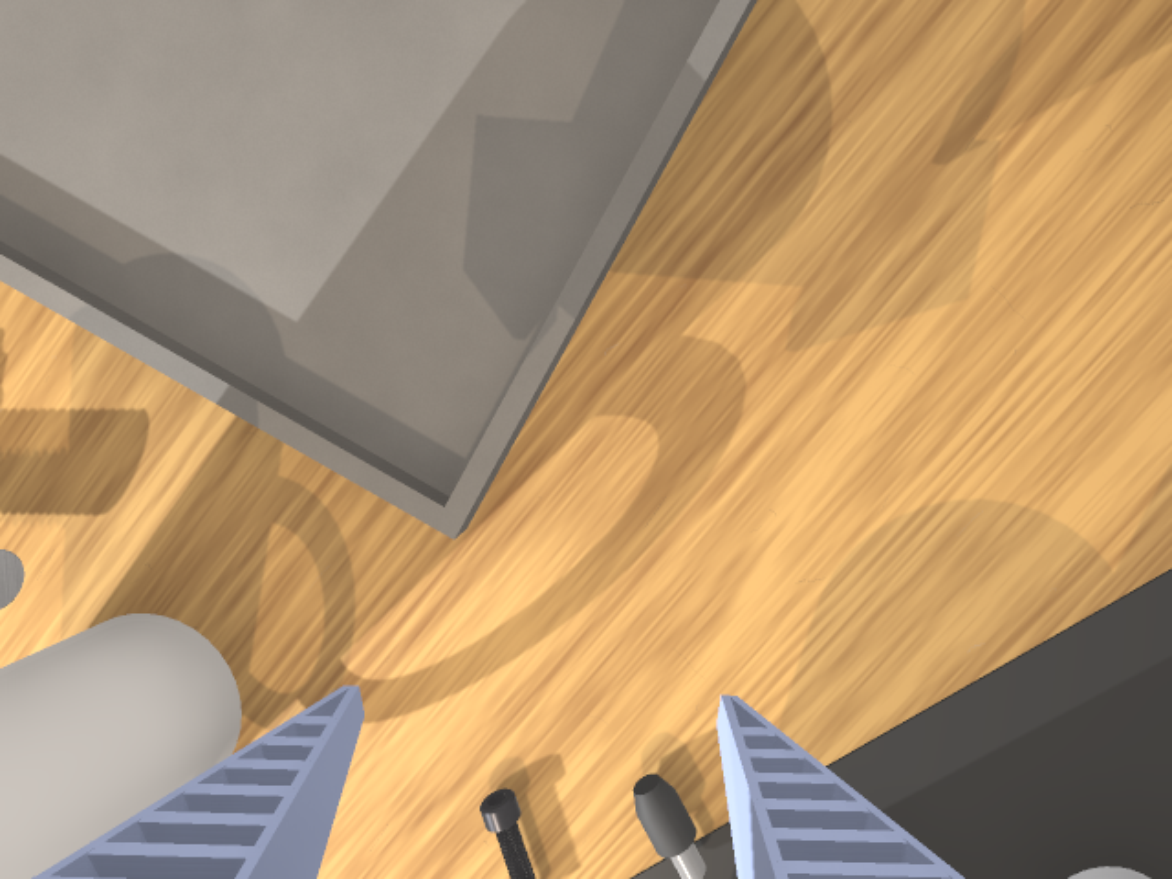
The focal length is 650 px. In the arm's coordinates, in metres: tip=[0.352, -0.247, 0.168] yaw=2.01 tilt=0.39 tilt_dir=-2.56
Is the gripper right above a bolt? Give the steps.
Bolt: at (510, 835)
Spot straight below the gripper: (572, 590)
Gap right in the picture ≈ -0.018 m
Gap up in the picture ≈ -0.081 m
Picture right, in the arm's axes = (cos(yaw), sin(yaw)) = (cos(2.01), sin(2.01)) = (-0.425, 0.905)
Picture up, in the arm's axes = (-sin(yaw), cos(yaw)) = (-0.905, -0.425)
Move = gap right × picture right + gap up × picture up = -0.018 × (-0.425, 0.905) + (-0.081) × (-0.905, -0.425) = (0.081, 0.018) m
New position = tip + move = (0.352, -0.247) + (0.081, 0.018) = (0.433, -0.229) m
Length of the move = √(0.081² + 0.018²) = 0.083 m
Lined up (within 0.02 m)? 0.083 ≥ 0.02, so no
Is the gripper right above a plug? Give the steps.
Plug: at (667, 824)
Spot straight below the gripper: (572, 590)
Gap right in the picture ≈ 0.033 m
Gap up in the picture ≈ -0.069 m
Picture right, in the arm's axes = (cos(yaw), sin(yaw)) = (cos(2.01), sin(2.01)) = (-0.425, 0.905)
Picture up, in the arm's axes = (-sin(yaw), cos(yaw)) = (-0.905, -0.425)
Move = gap right × picture right + gap up × picture up = 0.033 × (-0.425, 0.905) + (-0.069) × (-0.905, -0.425) = (0.048, 0.059) m
New position = tip + move = (0.352, -0.247) + (0.048, 0.059) = (0.400, -0.188) m
Length of the move = √(0.048² + 0.059²) = 0.076 m
Lined up (within 0.02 m)? 0.076 ≥ 0.02, so no
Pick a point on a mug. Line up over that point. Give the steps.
Mug: at (105, 733)
Spot straight below the gripper: (572, 590)
Gap right in the picture ≈ -0.122 m
Gap up in the picture ≈ -0.029 m
Picture right, in the arm's axes = (cos(yaw), sin(yaw)) = (cos(2.01), sin(2.01)) = (-0.425, 0.905)
Picture up, in the arm's axes = (-sin(yaw), cos(yaw)) = (-0.905, -0.425)
Move = gap right × picture right + gap up × picture up = -0.122 × (-0.425, 0.905) + (-0.029) × (-0.905, -0.425) = (0.078, -0.098) m
New position = tip + move = (0.352, -0.247) + (0.078, -0.098) = (0.430, -0.345) m
Length of the move = √(0.078² + (-0.098)²) = 0.125 m
Lined up before the move (within 0.02 m)? 0.125 ≥ 0.02, so no
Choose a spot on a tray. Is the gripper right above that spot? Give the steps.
Tray: at (345, 202)
Spot straight below the gripper: (572, 590)
Gap right in the picture ≈ -0.075 m
Gap up in the picture ≈ 0.126 m
Picture right, in the arm's axes = (cos(yaw), sin(yaw)) = (cos(2.01), sin(2.01)) = (-0.425, 0.905)
Picture up, in the arm's axes = (-sin(yaw), cos(yaw)) = (-0.905, -0.425)
Move = gap right × picture right + gap up × picture up = -0.075 × (-0.425, 0.905) + 0.126 × (-0.905, -0.425) = (-0.082, -0.121) m
New position = tip + move = (0.352, -0.247) + (-0.082, -0.121) = (0.270, -0.368) m
Length of the move = √((-0.082)² + (-0.121)²) = 0.146 m
Lined up (within 0.02 m)? 0.146 ≥ 0.02, so no
